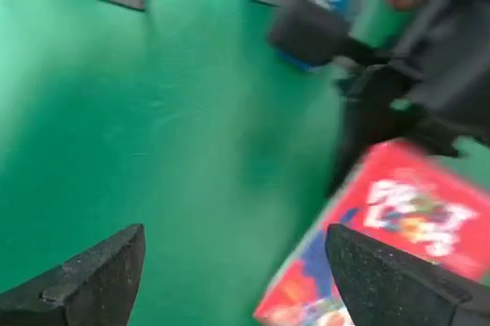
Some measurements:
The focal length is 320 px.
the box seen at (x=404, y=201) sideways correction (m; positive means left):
-0.092
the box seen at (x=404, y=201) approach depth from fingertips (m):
0.056
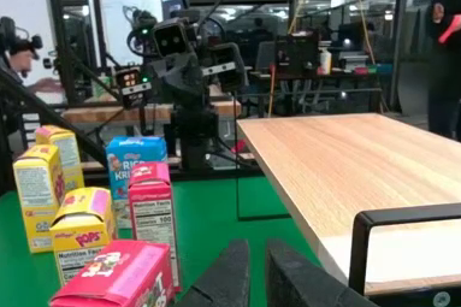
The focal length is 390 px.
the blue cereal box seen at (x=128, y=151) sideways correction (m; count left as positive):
0.142
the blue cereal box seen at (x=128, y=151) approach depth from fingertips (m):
0.414
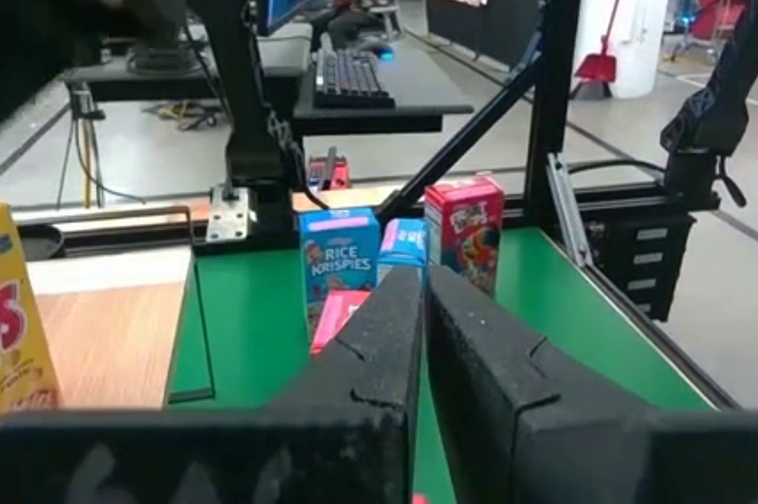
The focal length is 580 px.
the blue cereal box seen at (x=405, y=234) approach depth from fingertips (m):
0.360
